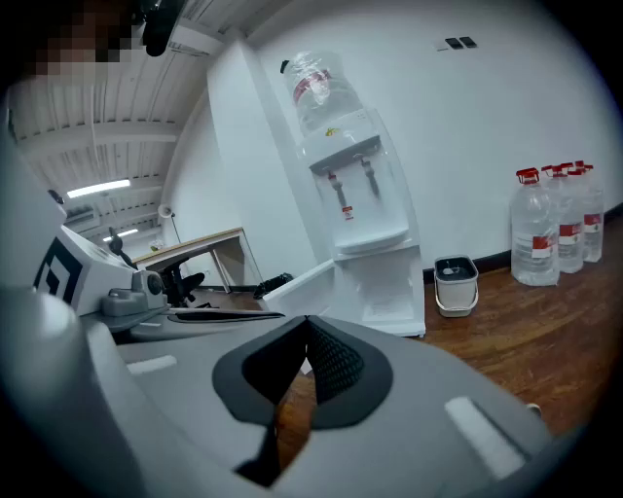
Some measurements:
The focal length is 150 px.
**Question:** I need to know if the surface at (379, 314) is closer than 0.3 m to the camera.
**Answer:** No.

**Question:** How far into the scene is the surface at (434, 191), counting from the camera? [m]
**Answer:** 0.581 m.

**Question:** From the camera, how far is the surface at (362, 252)? [m]
**Answer:** 0.446 m.

**Question:** What's the camera depth reading for the surface at (269, 119)? [m]
**Answer:** 0.670 m.

**Question:** Distance of the surface at (211, 195) from the lens? [m]
**Answer:** 1.467 m.

**Question:** Report the depth value at the surface at (368, 197). [m]
**Answer:** 0.427 m.

**Question:** Estimate the real-world distance between the surface at (269, 119) and the surface at (362, 252). [m]
**Answer:** 0.877 m.

**Question:** Work out how far the surface at (247, 137) is from the camera's viewpoint. [m]
**Answer:** 0.758 m.

